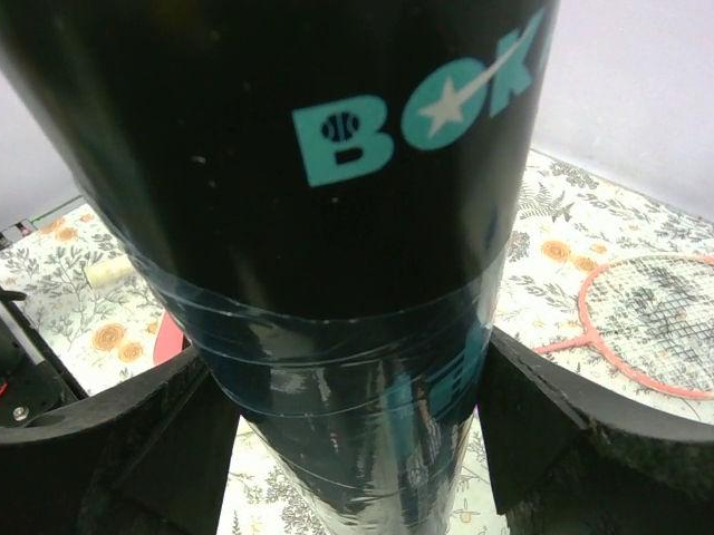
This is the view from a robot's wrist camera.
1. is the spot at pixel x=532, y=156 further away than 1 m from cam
No.
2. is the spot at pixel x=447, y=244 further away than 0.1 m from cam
No.
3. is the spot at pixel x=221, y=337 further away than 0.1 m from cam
No.
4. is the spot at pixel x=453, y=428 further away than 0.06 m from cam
Yes.
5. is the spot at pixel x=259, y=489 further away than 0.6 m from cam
No.
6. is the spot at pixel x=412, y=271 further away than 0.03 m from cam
Yes.
